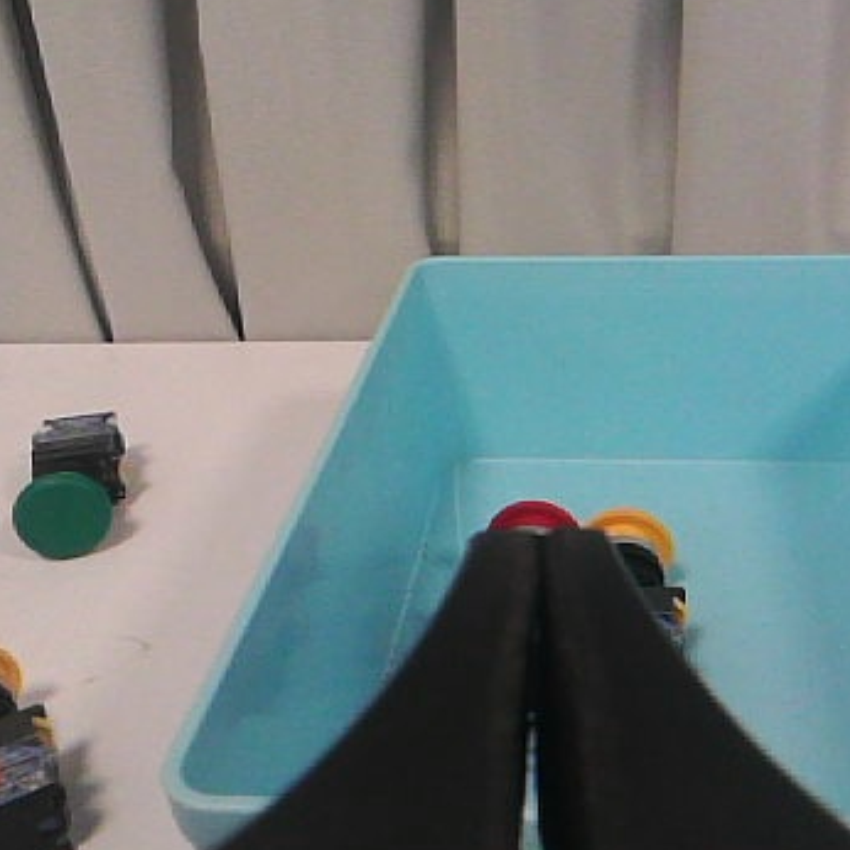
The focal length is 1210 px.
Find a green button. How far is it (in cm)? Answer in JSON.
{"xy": [62, 514], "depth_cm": 51.4}
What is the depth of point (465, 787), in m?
0.07
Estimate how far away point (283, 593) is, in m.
0.34
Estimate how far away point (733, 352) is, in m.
0.54
